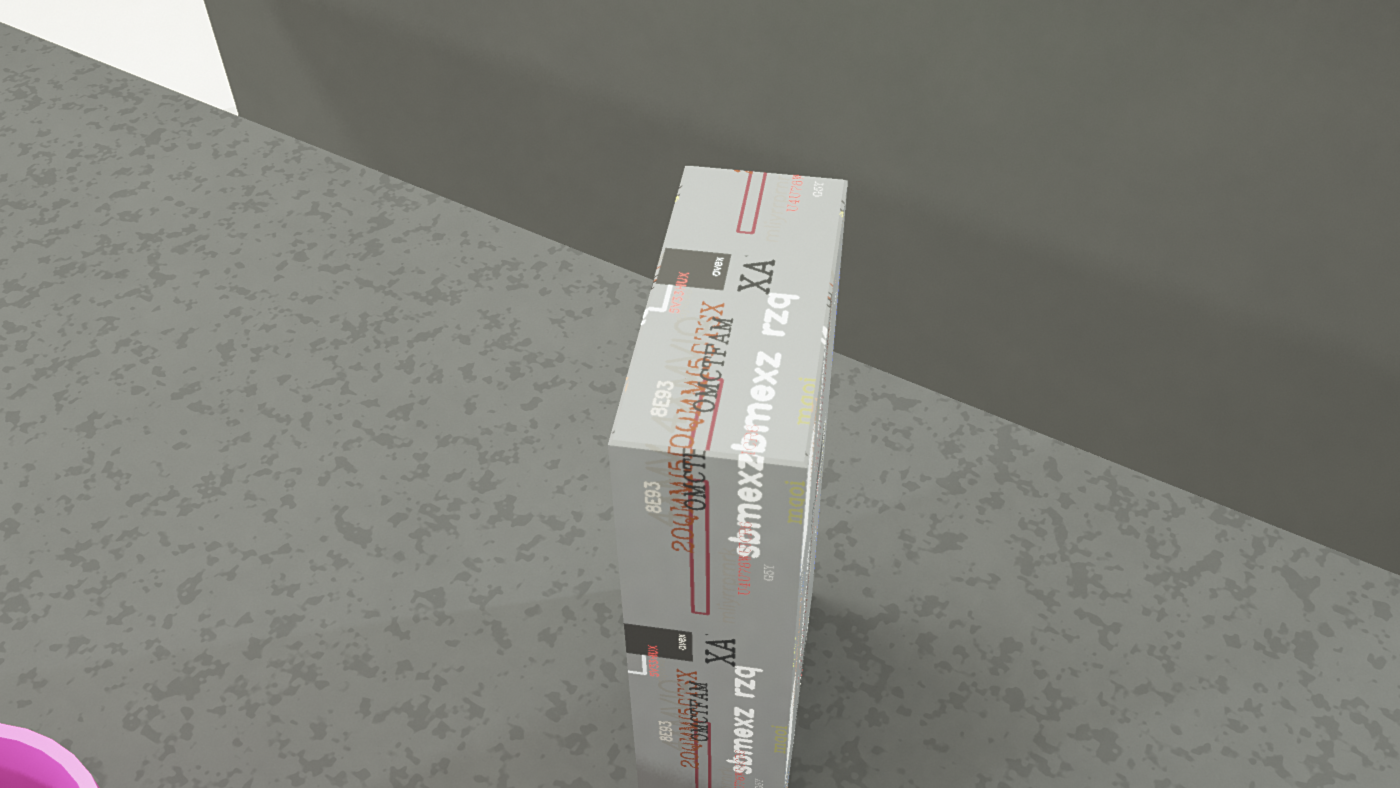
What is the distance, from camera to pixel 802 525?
27.0 centimetres

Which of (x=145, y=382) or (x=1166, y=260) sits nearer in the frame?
(x=145, y=382)

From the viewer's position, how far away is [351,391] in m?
0.504

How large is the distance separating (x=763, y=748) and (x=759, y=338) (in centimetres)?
11.4

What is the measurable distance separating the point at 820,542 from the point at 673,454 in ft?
0.660

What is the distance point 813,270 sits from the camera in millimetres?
295

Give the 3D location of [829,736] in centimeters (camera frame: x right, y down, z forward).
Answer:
(3.9, 10.2, 40.3)

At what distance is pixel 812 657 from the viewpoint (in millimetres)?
422

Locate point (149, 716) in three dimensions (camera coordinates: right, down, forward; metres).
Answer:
(-0.167, 0.098, 0.410)

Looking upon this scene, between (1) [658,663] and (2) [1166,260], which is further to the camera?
(2) [1166,260]

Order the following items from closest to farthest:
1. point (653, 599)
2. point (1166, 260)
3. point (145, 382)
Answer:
1. point (653, 599)
2. point (145, 382)
3. point (1166, 260)

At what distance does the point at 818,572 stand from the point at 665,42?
0.456 metres

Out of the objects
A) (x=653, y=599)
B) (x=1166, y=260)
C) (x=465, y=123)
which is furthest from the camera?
(x=465, y=123)

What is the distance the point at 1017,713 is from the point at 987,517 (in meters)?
0.075

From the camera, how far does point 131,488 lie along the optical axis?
0.472m

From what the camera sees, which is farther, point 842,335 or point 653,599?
point 842,335

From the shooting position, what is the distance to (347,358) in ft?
1.692

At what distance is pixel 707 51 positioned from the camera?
796 millimetres

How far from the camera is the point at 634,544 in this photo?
284 millimetres

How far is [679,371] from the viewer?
27.4 centimetres

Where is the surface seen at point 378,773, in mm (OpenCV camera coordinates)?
(-94, 111, 396)

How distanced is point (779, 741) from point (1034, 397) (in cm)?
54.3

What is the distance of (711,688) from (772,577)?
1.92 inches
